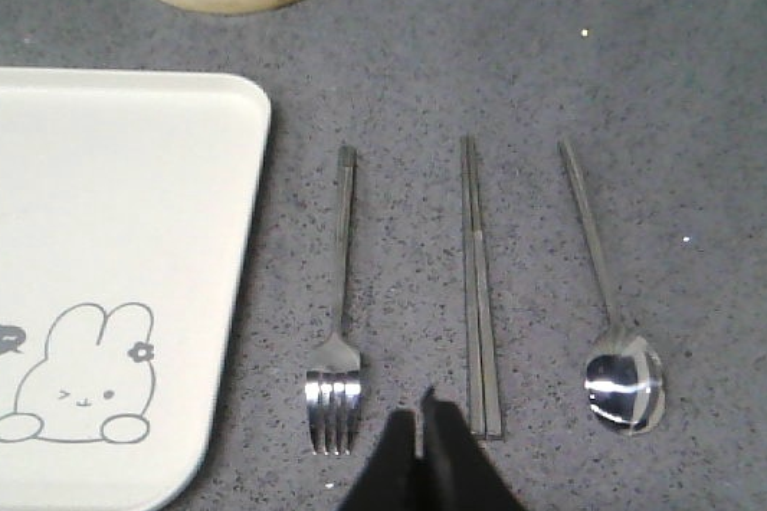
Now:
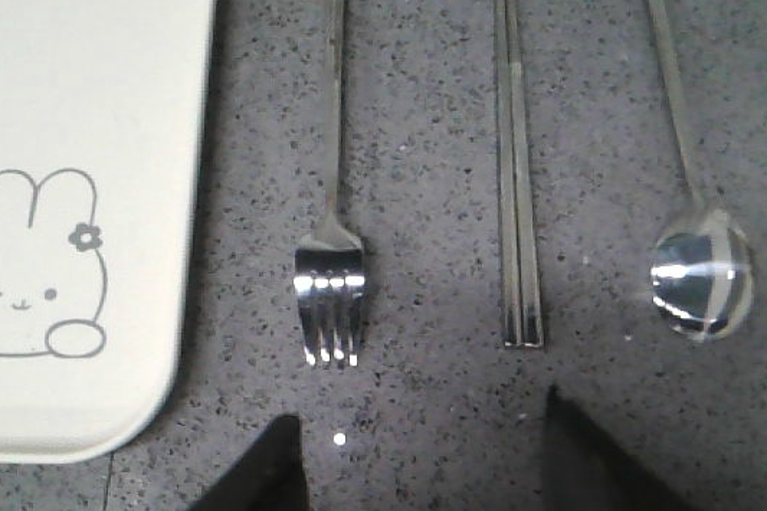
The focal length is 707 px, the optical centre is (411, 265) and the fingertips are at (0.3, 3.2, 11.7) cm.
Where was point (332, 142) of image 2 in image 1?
[338, 284]
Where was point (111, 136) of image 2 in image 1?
[169, 279]
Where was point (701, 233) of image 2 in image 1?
[624, 354]
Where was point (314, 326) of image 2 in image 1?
[318, 420]
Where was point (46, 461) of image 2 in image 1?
out of view
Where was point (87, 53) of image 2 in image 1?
[155, 222]
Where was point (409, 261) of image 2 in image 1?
[395, 371]
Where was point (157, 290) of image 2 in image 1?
[194, 391]
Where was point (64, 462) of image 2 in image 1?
out of view
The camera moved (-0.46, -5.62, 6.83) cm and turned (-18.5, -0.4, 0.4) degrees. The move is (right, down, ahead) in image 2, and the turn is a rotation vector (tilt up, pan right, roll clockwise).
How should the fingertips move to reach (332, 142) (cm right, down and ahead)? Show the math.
Match in image 1: (338, 284)
Lens distortion: small
With the camera's turn undone = (338, 284) rotated by (18.5, 0.4, -0.4) degrees = (339, 50)
Disparity in y = 50 - 142 = -92 px
Pixels from centre = 50 - 265 = -215 px
Depth = (focal length * move down - pixels from centre * move ahead) / disparity = (707 * (-5.62) - (-215) * 6.83) / (-92) = (-3973.34 - (-1468.45)) / (-92) = -2504.89 / (-92) = 27.2 cm
Right of the camera = (x - centre x) * depth / focal length = (332 - 411) * 27.2 / 707 = -3.0 cm
Down from the camera = (y - centre y) * depth / focal length = (142 - 265) * 27.2 / 707 = -4.7 cm
Offset = (right, down, depth) - fingertips = (-3.0, -4.7, 27.2) - (0.3, 3.2, 11.7) = (-3.3, -7.9, 15.5) cm
Between the fingers? no
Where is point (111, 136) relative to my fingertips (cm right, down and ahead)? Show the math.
Match in image 1: (169, 279)
Lens distortion: small
With the camera's turn undone = (169, 279) rotated by (18.5, 0.4, -0.4) degrees = (163, 46)
Disparity in y = 46 - 136 = -90 px
Pixels from centre = 46 - 265 = -219 px
Depth = (focal length * move down - pixels from centre * move ahead) / disparity = (707 * (-5.62) - (-219) * 6.83) / (-90) = (-3973.34 - (-1495.77)) / (-90) = -2477.57 / (-90) = 27.5 cm
Right of the camera = (x - centre x) * depth / focal length = (111 - 411) * 27.5 / 707 = -11.7 cm
Down from the camera = (y - centre y) * depth / focal length = (136 - 265) * 27.5 / 707 = -5.0 cm
Offset = (right, down, depth) - fingertips = (-11.7, -5.0, 27.5) - (0.3, 3.2, 11.7) = (-12.0, -8.2, 15.8) cm
Between the fingers? no
